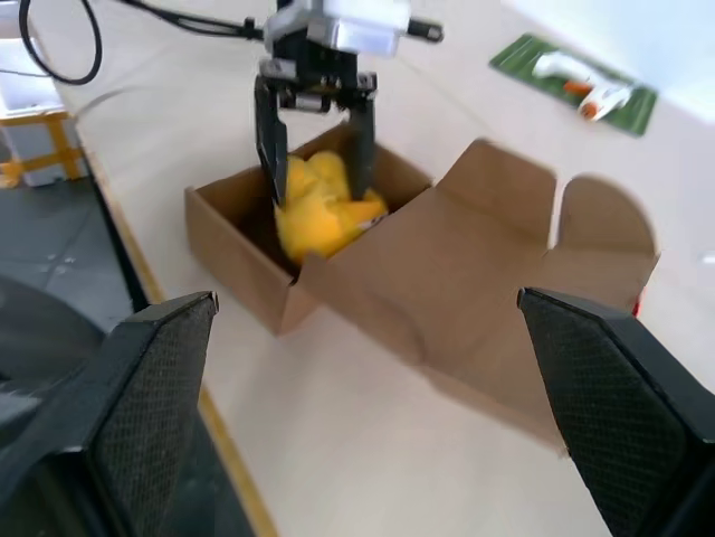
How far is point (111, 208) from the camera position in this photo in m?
0.34

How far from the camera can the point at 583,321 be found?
0.256ft

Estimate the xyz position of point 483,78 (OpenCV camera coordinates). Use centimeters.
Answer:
(18.5, -25.3, 60.2)

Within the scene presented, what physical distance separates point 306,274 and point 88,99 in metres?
0.32

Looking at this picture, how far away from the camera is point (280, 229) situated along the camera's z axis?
28.1 centimetres

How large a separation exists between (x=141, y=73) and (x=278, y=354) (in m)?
0.34

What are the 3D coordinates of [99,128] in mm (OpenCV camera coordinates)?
(-219, -120, 391)

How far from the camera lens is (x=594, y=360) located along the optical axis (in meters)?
0.07

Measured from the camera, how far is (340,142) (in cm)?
32.1

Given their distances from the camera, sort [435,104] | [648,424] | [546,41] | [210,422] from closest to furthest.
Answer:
[648,424] → [210,422] → [435,104] → [546,41]

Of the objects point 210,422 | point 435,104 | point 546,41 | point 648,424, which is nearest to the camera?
point 648,424

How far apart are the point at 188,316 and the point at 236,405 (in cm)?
18.6

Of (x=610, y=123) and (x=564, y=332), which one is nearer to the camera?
(x=564, y=332)

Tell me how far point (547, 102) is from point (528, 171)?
0.38 m

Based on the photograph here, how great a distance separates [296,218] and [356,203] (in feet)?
0.15

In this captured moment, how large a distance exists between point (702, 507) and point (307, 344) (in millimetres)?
242

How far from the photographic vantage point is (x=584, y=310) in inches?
3.09

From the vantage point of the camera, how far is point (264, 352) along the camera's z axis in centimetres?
27.8

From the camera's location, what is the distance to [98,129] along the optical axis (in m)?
0.39

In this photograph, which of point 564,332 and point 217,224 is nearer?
point 564,332

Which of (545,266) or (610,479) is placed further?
(545,266)

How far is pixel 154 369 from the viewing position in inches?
2.76

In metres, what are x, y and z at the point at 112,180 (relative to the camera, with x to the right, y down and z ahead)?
(-0.188, -0.067, 0.355)
